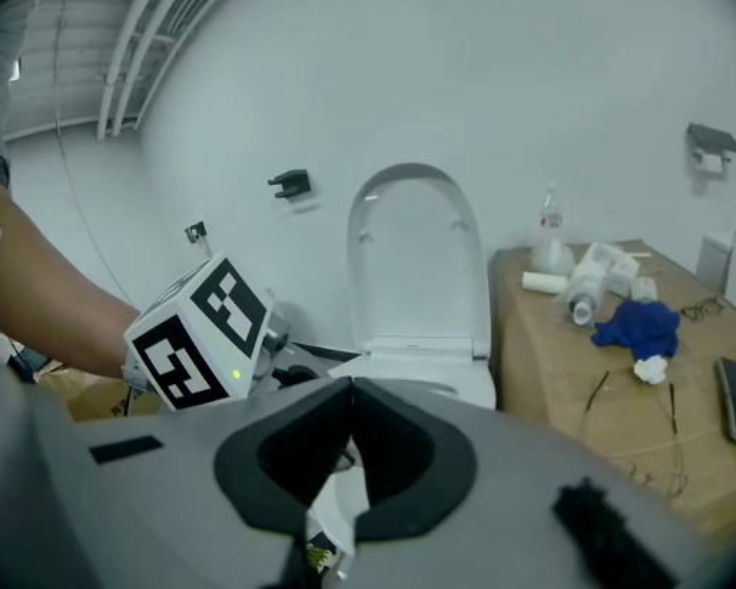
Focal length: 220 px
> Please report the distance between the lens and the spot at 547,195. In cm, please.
About 47 centimeters from the camera.
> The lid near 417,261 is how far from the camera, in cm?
That's 57 centimeters.
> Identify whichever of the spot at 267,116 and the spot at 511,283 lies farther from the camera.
The spot at 267,116 is further.
